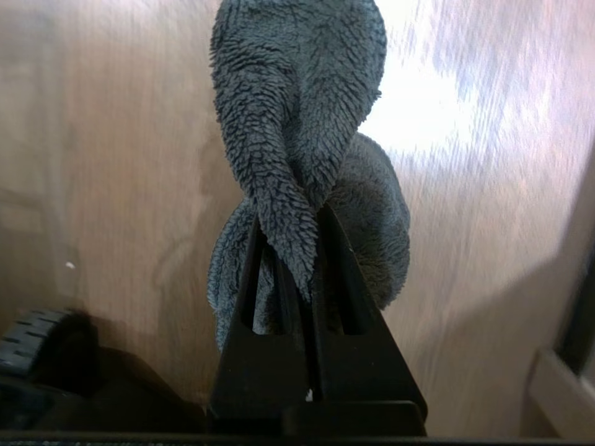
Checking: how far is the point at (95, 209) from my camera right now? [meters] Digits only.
0.495
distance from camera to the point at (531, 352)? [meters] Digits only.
0.525
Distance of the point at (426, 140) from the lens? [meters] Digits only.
0.459
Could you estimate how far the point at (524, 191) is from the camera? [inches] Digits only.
18.5
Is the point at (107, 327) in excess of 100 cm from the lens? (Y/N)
N.
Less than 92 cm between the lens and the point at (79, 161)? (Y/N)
Y.
